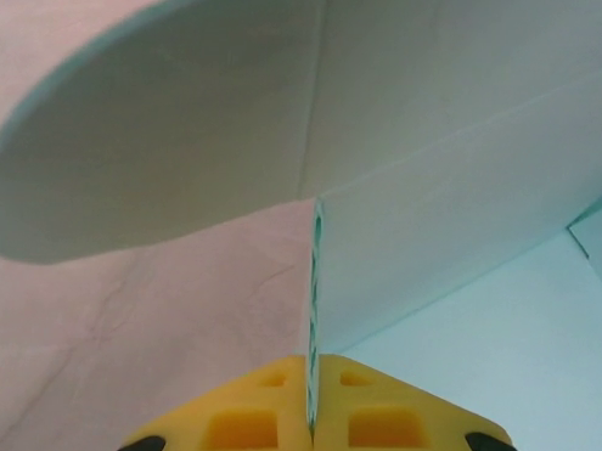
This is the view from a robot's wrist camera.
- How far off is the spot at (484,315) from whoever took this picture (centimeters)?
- about 21.3 centimeters
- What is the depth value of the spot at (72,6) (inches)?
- about 12.1 inches
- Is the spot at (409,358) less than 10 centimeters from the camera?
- no
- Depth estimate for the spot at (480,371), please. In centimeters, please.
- about 20.3 centimeters
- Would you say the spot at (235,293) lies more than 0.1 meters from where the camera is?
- yes
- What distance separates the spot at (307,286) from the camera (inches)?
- about 8.7 inches
